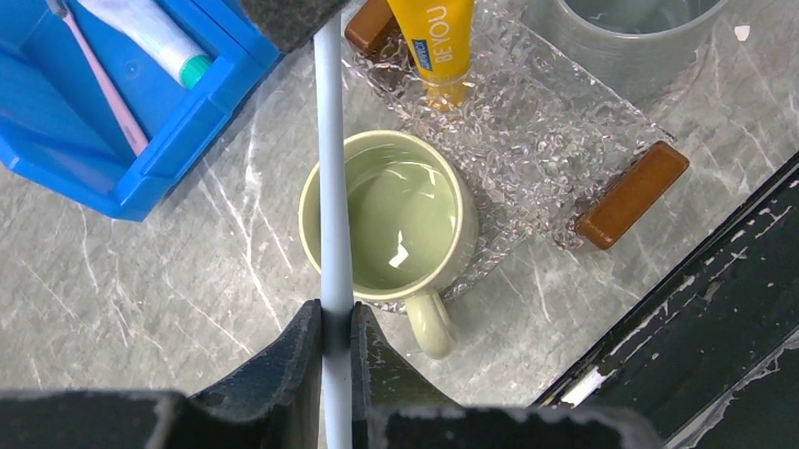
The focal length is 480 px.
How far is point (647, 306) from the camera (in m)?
0.301
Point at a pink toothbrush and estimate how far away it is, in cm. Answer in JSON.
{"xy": [99, 73], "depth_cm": 39.8}
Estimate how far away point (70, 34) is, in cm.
41.3
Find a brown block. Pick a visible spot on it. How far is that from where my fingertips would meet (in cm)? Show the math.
Where the fingertips would meet: at (341, 312), depth ~ 14.9 cm
Brown block: at (632, 193), depth ~ 23.3 cm
Ahead = object depth - fingertip depth = 23.3 - 14.9 = 8.4 cm
Right of the fingertips ~ 14.1 cm
Down from the fingertips ~ -4.9 cm
Total distance = sqrt(ahead**2 + right**2 + down**2) = sqrt(8.4**2 + 14.1**2 + (-4.9)**2) = 17.1 cm
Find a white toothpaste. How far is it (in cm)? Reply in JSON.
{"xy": [144, 29], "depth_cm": 36.2}
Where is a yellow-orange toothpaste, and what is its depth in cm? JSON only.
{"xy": [434, 36], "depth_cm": 23.2}
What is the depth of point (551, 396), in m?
0.314
